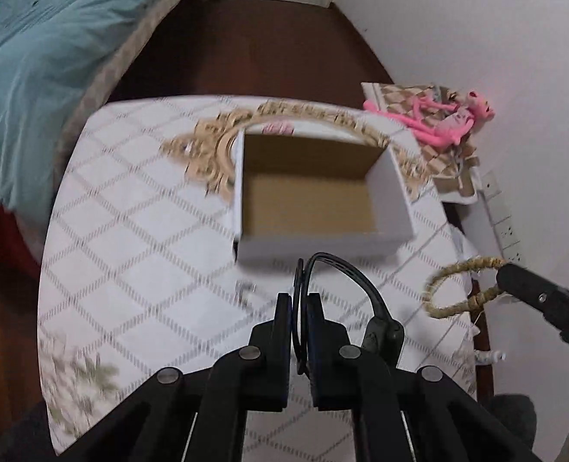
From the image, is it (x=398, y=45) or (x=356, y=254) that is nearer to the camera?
(x=356, y=254)

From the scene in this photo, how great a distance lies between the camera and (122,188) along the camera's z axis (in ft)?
0.92

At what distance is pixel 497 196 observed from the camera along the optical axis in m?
0.67

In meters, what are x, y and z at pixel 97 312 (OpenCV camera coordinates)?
(-0.200, 0.086, 0.222)

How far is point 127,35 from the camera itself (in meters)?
0.40

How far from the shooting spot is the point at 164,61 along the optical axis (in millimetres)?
1026

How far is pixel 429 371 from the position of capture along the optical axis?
0.201 feet

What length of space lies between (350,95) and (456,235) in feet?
2.72

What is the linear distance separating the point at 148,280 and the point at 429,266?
347 millimetres

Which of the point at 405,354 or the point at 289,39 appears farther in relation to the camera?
the point at 289,39

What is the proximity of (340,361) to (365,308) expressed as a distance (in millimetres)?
228

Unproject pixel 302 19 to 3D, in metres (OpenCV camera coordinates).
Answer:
(0.112, -1.552, 1.482)

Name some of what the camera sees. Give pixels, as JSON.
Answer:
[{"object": "thin black looped band", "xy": [337, 265]}, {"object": "ornate gold-framed mirror", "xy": [207, 145]}]

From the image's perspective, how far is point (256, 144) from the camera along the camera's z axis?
28.4 centimetres

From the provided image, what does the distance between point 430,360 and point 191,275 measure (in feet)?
0.99

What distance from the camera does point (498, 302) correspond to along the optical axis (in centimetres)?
66.0

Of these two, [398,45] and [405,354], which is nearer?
[405,354]

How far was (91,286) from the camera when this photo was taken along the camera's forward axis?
23.0cm
